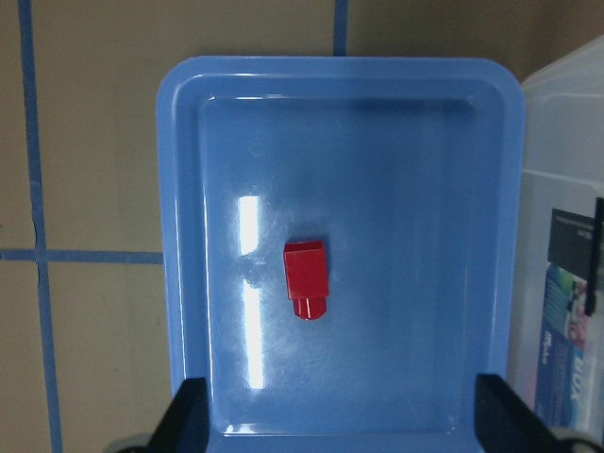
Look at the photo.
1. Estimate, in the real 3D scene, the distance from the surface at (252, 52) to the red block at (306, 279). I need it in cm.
16.6 cm
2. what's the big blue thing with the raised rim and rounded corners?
a shallow plastic tray
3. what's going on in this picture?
a robot's wrist or gripper camera looks down at a tray holding one small item, with a clear plastic bin off to the right and lines of tape on the surface below.
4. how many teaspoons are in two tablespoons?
there are six teaspoons in two tablespoons.
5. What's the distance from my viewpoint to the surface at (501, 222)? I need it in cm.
30.9 cm
